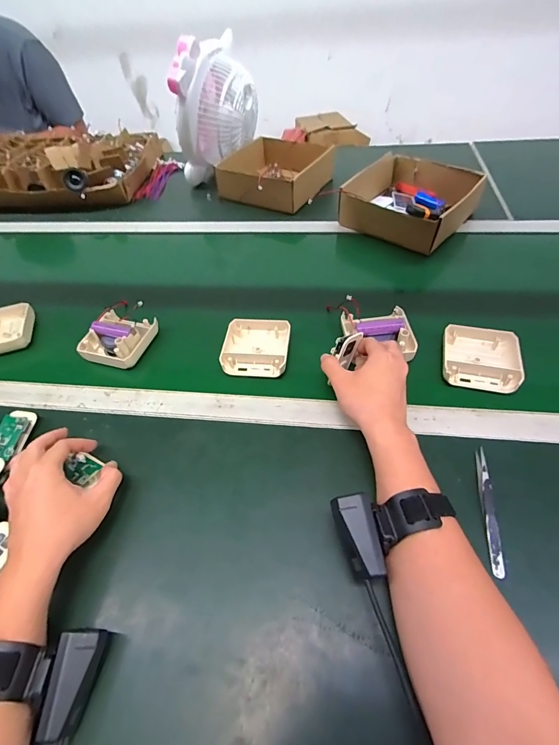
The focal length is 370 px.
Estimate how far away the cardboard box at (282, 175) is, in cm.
85.0
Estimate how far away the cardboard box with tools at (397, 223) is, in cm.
72.3
